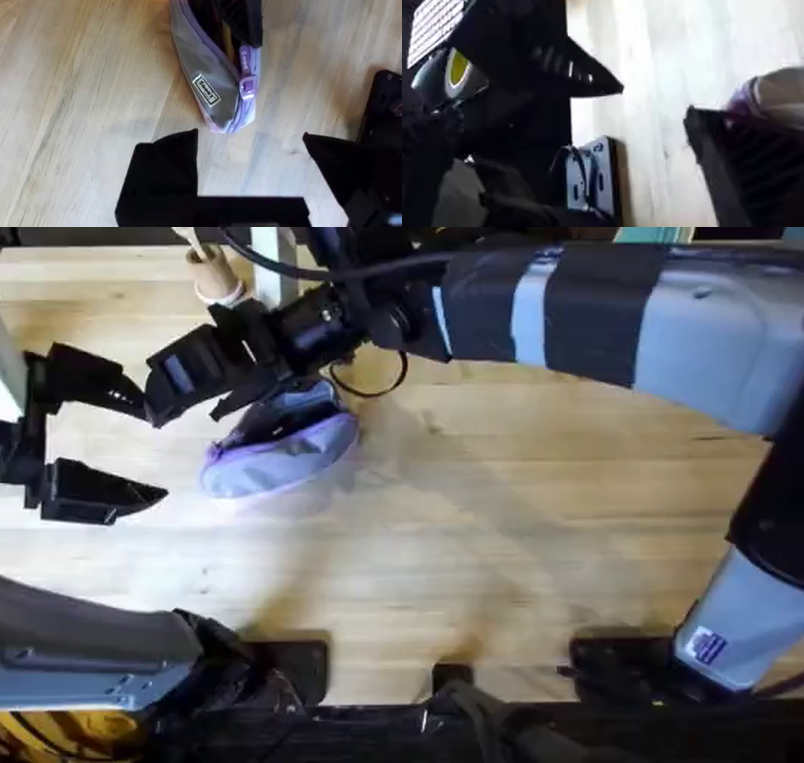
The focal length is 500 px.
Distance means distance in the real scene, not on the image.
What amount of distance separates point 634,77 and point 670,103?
5.9 centimetres

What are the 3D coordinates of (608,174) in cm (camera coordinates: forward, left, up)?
(47.8, -0.4, -5.6)

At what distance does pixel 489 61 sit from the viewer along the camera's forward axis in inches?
10.93

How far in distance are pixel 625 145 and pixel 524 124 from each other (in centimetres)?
17.4

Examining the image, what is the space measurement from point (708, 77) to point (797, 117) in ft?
0.551

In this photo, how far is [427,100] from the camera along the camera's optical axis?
813 millimetres

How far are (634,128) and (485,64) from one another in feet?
0.745

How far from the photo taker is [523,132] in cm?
61.0

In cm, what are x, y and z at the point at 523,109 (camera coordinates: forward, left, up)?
(62.0, 9.9, 0.5)

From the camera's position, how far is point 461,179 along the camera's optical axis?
0.364 metres

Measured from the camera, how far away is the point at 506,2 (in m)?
0.267

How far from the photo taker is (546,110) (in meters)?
0.596

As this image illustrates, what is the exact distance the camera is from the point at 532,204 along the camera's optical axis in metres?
0.400

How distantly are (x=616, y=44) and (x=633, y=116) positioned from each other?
87mm

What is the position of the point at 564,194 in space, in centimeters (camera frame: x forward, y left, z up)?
(52.8, 4.1, -8.4)

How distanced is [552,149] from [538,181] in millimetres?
40

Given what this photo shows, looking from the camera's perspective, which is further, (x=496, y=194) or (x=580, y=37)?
(x=580, y=37)

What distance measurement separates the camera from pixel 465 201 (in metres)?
0.353

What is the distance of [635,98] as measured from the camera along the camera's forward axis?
48.8 centimetres
